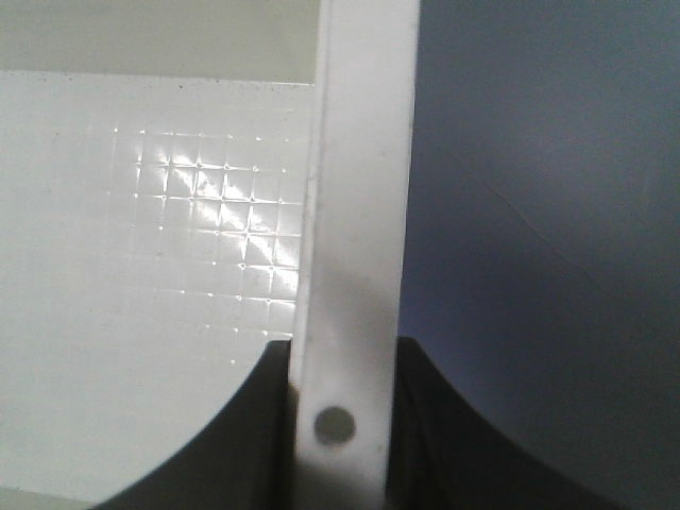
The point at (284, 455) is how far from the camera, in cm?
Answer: Roughly 9.1 cm from the viewpoint.
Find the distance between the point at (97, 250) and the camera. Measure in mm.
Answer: Close to 322 mm.
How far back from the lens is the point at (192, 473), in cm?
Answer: 6.9 cm from the camera.
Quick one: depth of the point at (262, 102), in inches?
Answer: 12.2 in.
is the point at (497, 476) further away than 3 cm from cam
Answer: yes
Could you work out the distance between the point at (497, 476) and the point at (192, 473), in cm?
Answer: I get 4.0 cm.
